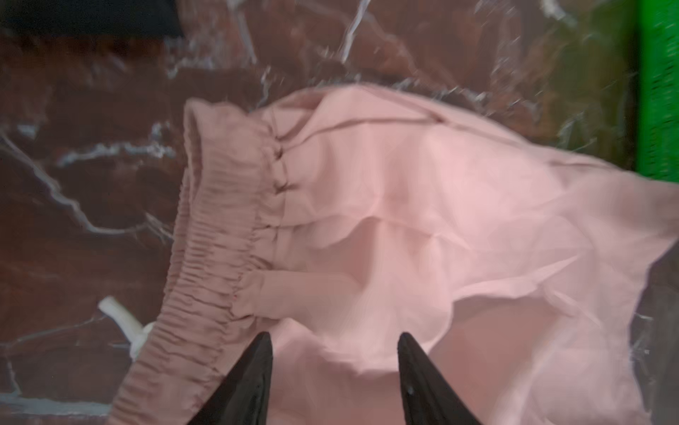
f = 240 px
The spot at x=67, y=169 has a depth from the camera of 13.1 centimetres.
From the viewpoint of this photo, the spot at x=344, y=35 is 18.6 centimetres away.
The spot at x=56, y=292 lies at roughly 12.9 centimetres from the camera.
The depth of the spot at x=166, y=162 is 14.6 centimetres.
